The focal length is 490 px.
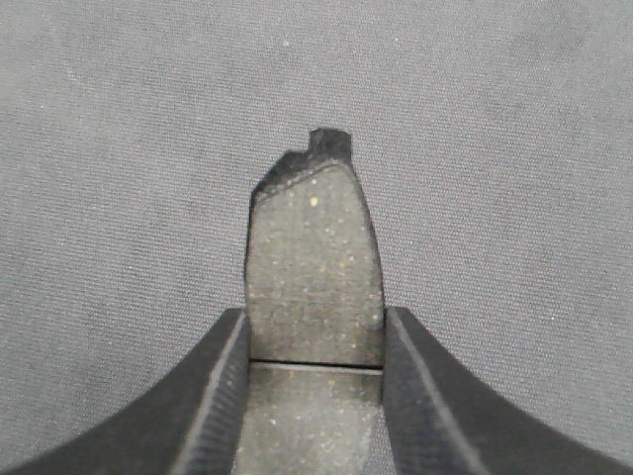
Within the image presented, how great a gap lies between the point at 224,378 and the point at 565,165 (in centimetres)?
28.6

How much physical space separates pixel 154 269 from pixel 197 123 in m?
0.099

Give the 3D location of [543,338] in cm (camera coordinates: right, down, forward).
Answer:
(13.1, 6.8, 28.5)

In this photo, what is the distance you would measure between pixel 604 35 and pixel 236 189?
0.872 feet

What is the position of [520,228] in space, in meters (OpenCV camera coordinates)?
(0.125, 0.004, 0.301)

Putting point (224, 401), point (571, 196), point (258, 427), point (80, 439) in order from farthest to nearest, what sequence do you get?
1. point (571, 196)
2. point (258, 427)
3. point (224, 401)
4. point (80, 439)

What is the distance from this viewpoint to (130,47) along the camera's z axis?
1.103ft

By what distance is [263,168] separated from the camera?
1.022 ft

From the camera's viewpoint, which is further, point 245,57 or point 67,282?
point 245,57

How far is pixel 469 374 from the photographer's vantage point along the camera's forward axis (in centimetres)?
9.1

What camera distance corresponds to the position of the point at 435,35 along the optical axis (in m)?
0.333

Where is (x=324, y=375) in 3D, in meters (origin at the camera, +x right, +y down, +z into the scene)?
(0.002, 0.040, 0.126)

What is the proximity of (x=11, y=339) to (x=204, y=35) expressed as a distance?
227 millimetres

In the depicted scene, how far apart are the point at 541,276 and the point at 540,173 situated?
66 millimetres

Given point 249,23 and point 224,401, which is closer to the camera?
point 224,401

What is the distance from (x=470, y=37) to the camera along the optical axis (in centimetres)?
33.3

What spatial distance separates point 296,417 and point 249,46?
27.1 centimetres

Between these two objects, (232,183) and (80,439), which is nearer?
(80,439)

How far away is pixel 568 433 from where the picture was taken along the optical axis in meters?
0.272

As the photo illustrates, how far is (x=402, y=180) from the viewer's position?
1.012 ft

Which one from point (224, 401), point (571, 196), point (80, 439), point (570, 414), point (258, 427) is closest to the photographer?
point (80, 439)

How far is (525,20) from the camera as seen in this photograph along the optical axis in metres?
0.335

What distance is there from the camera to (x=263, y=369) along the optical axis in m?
0.126
